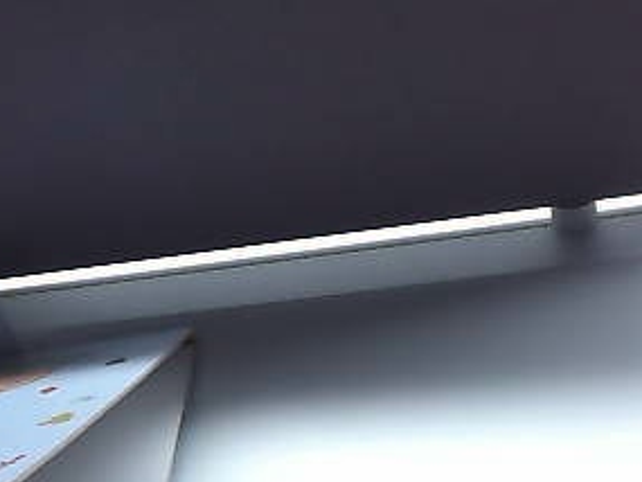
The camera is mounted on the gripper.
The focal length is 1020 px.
The camera sees the surface at (375, 66) at a depth of 47.4 cm.
The z-distance from the camera to the surface at (631, 271) is 52.8 cm.
Relative to the camera, the surface at (217, 113) sits at a depth of 50.3 cm.
The segment joining the surface at (228, 408) and the surface at (375, 66) has a length of 19.5 cm.
